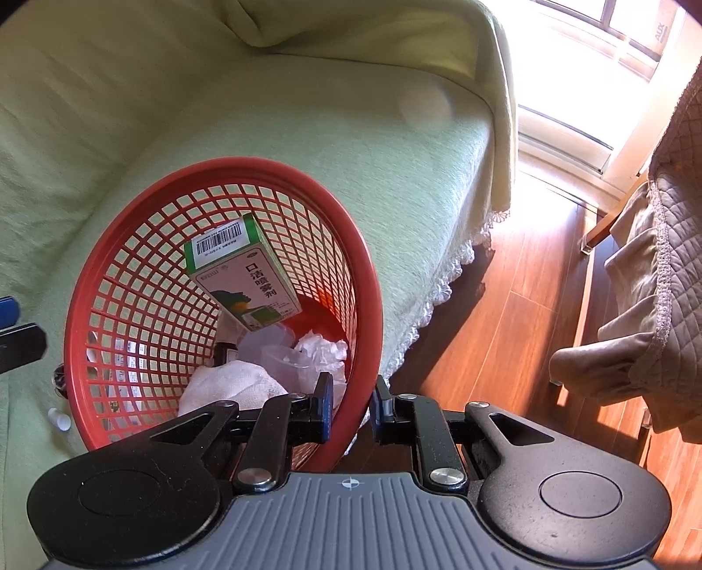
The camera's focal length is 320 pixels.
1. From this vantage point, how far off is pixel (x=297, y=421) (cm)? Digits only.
8.3
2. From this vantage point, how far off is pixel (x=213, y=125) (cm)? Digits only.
50.0
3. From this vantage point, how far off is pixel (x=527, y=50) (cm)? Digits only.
84.7
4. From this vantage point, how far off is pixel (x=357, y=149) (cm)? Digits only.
46.2
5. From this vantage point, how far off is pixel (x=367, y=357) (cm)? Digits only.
11.0
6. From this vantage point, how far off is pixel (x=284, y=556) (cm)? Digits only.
3.8
